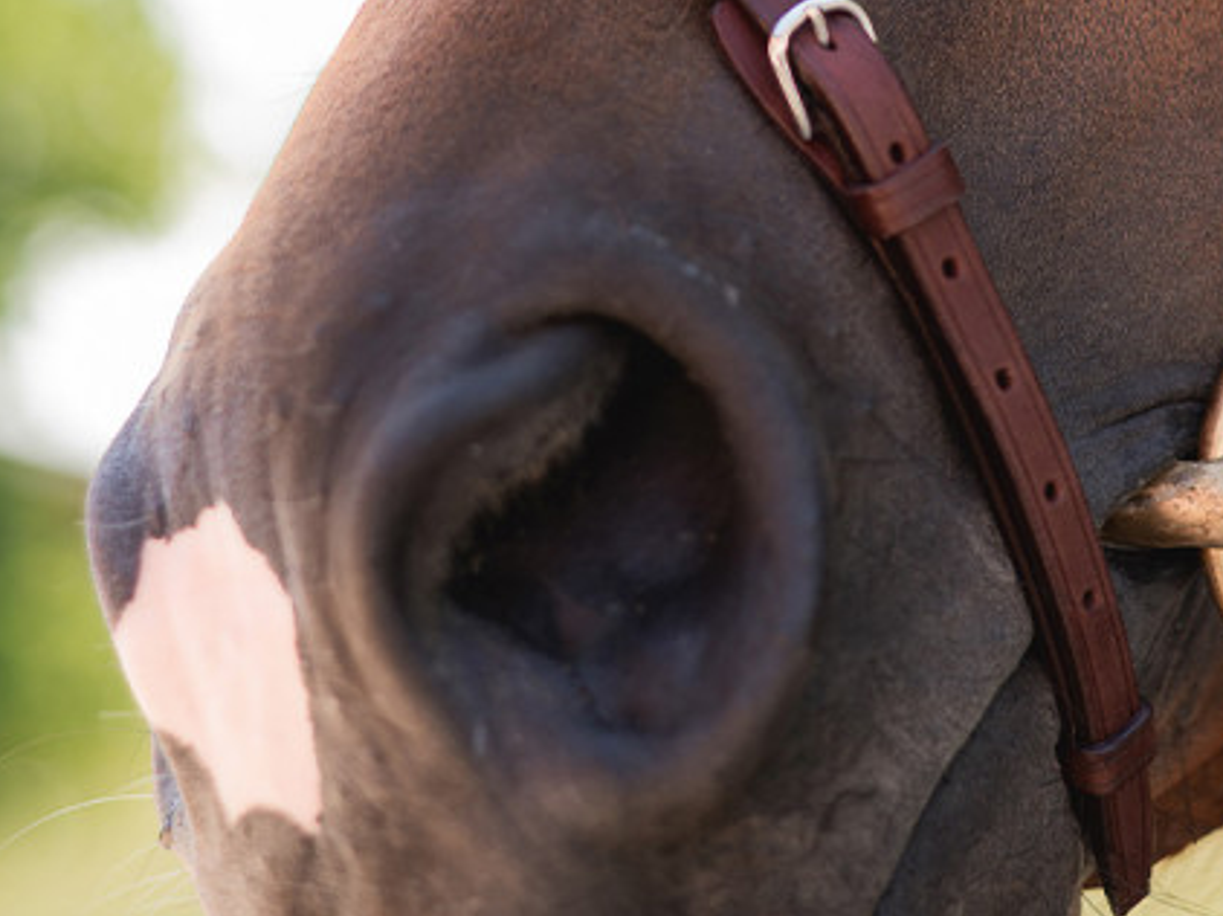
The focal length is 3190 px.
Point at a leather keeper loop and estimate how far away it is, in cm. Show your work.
Location: (905, 195)
Edges: (853, 218), (957, 169)
Size in pixels = √((957 − 853)² + (218 − 169)²) = 115 px
Actual size ≈ 1.7 cm
Distance = focal length × actual size ÷ size in pixels = 3190 × 1.7 ÷ 115 = 47.2 cm
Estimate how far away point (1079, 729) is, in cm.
48.8
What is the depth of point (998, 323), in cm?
48.1
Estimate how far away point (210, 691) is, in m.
0.466
